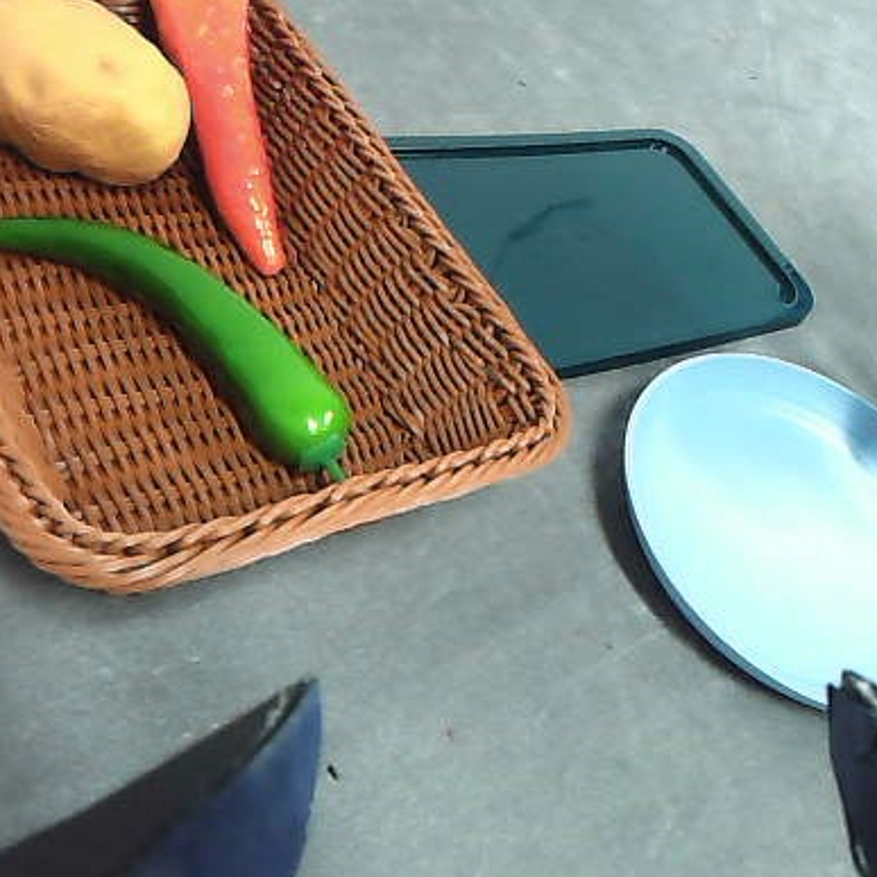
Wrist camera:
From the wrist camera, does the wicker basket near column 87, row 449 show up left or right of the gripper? Compared with the jaws, the wicker basket near column 87, row 449 is off to the left.
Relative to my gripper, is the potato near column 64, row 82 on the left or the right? Relative to the gripper, the potato near column 64, row 82 is on the left.
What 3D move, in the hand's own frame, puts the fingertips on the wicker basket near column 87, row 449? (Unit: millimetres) The hand-frame displacement from the fingertips to the wicker basket near column 87, row 449 is 168 mm left, 35 mm down and 223 mm forward.
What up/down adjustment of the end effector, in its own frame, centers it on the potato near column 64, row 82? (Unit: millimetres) The up/down offset of the potato near column 64, row 82 from the tool axis, in gripper coordinates, is 83 mm up.
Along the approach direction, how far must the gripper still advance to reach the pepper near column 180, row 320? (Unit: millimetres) Projected onto the approach axis, the distance from the fingertips to the pepper near column 180, row 320 comes to 264 mm.
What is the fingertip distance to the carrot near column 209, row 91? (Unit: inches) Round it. Right now, the carrot near column 209, row 91 is 15 in from the gripper tips.
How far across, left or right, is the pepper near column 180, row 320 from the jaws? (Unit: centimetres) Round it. The lateral move that lines the hand up with the pepper near column 180, row 320 is 15 cm left.
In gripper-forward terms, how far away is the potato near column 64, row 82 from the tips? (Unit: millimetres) Counting only the direction the gripper points, the potato near column 64, row 82 is ahead of the jaw tips by 303 mm.
